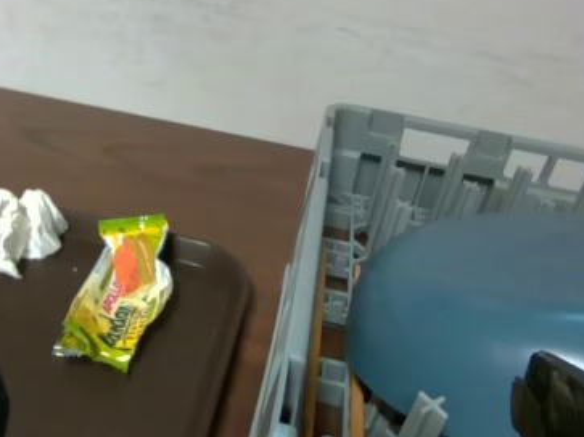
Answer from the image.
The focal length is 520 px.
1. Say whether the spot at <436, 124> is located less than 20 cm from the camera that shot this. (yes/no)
no
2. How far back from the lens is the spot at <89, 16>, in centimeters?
56.7 cm
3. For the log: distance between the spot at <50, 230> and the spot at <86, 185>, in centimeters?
10.2 cm
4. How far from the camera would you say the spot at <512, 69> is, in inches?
21.7 in
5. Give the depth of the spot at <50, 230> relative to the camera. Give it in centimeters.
36.7 cm
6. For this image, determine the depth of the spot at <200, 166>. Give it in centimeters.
53.4 cm
